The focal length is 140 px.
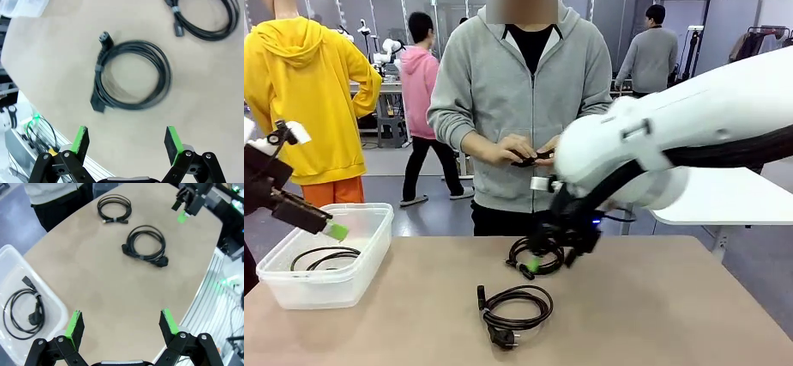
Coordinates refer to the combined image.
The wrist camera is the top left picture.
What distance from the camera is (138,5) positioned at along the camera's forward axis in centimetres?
25.8

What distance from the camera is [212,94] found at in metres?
0.239

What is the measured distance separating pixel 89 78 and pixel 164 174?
305mm

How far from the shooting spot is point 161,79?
0.259 meters

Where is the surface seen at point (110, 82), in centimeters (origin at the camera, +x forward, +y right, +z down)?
(30.7, -2.7, -2.7)

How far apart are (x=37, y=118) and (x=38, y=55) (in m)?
0.391

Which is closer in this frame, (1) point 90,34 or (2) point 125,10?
(2) point 125,10

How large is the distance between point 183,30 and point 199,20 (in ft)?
0.151

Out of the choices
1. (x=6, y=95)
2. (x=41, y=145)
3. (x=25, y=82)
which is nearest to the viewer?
(x=25, y=82)

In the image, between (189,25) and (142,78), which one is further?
(142,78)

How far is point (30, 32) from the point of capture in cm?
38.0

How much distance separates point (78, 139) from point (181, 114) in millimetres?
222

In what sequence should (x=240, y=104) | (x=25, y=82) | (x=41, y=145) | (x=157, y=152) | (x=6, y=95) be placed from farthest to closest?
(x=6, y=95) → (x=41, y=145) → (x=25, y=82) → (x=157, y=152) → (x=240, y=104)

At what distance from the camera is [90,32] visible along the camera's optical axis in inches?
12.00

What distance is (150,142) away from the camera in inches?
11.73

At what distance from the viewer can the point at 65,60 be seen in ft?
1.114

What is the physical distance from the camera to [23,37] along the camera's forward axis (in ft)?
1.308

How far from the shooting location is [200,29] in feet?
0.703

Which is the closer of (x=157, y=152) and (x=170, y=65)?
(x=170, y=65)

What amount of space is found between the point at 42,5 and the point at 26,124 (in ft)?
1.880

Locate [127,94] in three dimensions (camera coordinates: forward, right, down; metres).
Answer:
(0.298, 0.010, 0.000)

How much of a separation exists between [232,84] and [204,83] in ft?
0.212

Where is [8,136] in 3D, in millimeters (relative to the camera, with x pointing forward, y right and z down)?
(747, -867, 325)
